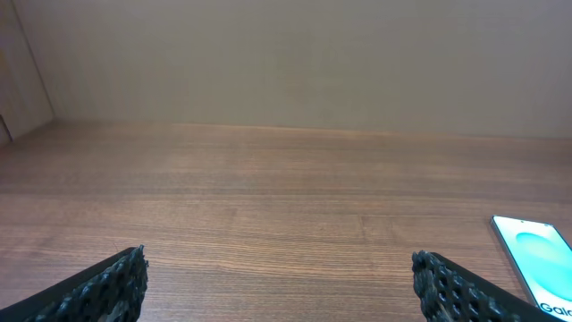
What lateral correction lines the TCP up with the phone, in cm? No need to be exact. -> Right 29 centimetres
What advance is still needed to bring the fingertips level with the phone, in cm? No need to be exact. -> Approximately 18 centimetres
